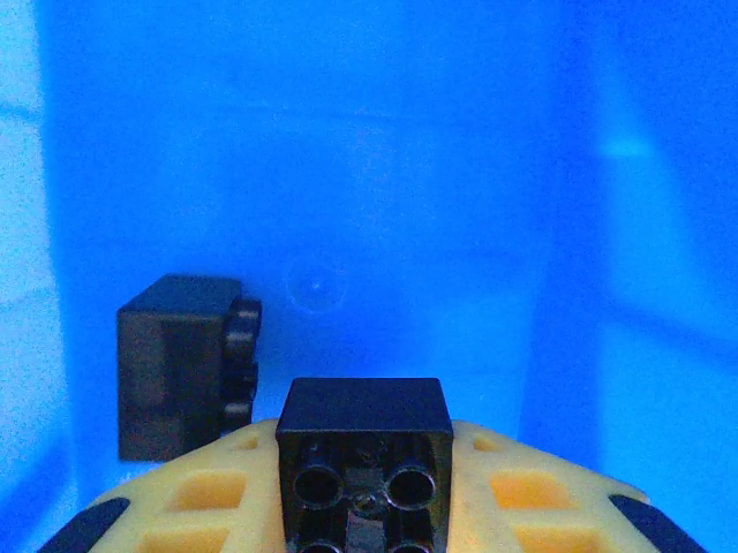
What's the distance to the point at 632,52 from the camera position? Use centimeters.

about 10 cm

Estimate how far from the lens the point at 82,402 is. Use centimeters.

about 11 cm

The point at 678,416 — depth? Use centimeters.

about 8 cm

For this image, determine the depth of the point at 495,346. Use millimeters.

about 129 mm

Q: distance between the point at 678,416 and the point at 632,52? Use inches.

about 3 in

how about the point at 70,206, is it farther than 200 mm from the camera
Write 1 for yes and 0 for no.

0

